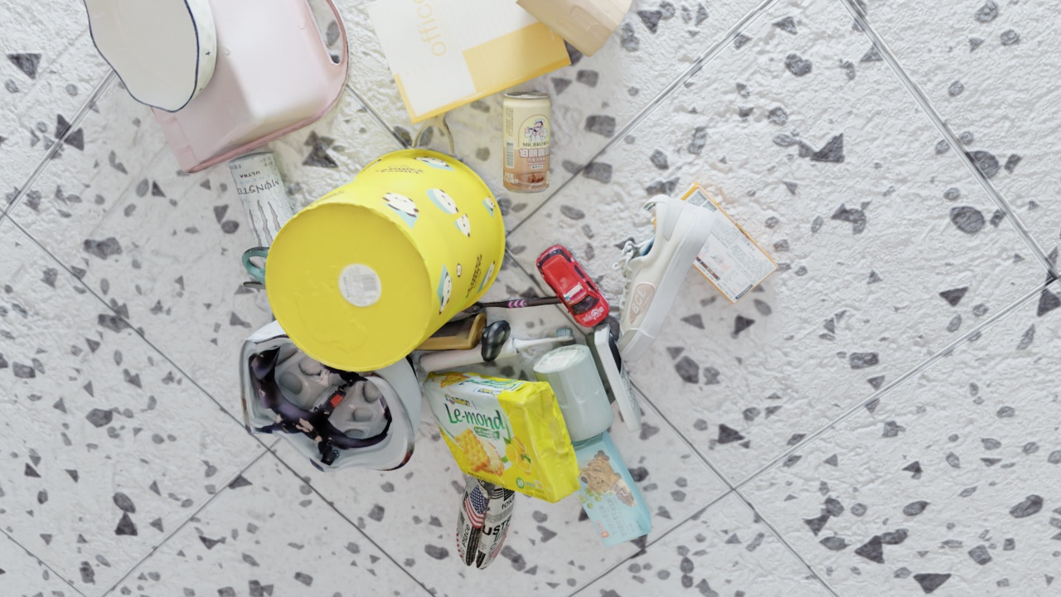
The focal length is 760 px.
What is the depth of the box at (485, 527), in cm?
115.1
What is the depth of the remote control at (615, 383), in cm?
103.4
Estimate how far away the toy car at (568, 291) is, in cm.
99.8
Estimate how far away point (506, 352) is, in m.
1.044
